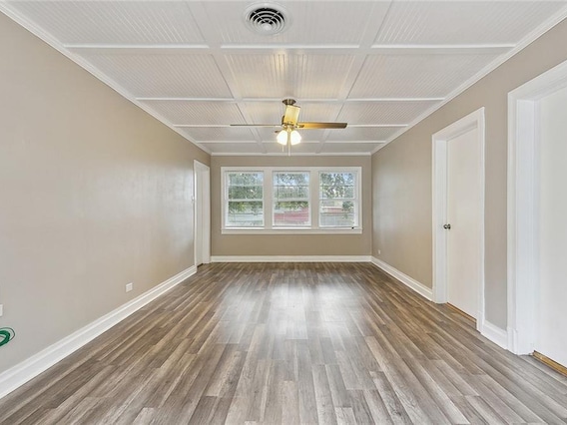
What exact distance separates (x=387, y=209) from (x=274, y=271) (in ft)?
8.57

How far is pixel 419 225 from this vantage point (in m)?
4.50

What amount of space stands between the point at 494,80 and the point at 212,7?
2584mm

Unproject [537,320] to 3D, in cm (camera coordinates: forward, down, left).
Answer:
(249, 91, -213)

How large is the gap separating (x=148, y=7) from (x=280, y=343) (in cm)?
286

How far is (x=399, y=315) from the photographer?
3496 mm

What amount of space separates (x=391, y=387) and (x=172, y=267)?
381 centimetres

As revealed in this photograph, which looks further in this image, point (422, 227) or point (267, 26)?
point (422, 227)

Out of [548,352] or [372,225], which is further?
[372,225]

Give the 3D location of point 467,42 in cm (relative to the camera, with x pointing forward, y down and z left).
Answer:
(244, -140, -151)

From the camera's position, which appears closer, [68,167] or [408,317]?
[68,167]

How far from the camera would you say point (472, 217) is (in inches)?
133

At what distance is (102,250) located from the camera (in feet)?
10.1

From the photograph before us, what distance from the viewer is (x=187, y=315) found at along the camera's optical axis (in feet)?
11.6

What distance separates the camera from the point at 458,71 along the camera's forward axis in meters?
2.93

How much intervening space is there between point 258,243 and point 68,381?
5116 millimetres

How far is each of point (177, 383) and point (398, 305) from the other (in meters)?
2.84

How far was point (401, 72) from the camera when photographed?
9.67 ft

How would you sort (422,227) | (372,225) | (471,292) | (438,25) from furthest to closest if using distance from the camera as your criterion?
1. (372,225)
2. (422,227)
3. (471,292)
4. (438,25)

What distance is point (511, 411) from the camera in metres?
1.81

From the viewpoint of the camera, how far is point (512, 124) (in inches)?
100

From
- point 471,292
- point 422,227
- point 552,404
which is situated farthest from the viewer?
point 422,227

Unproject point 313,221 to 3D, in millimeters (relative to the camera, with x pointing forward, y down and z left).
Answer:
(7159, 228, -733)
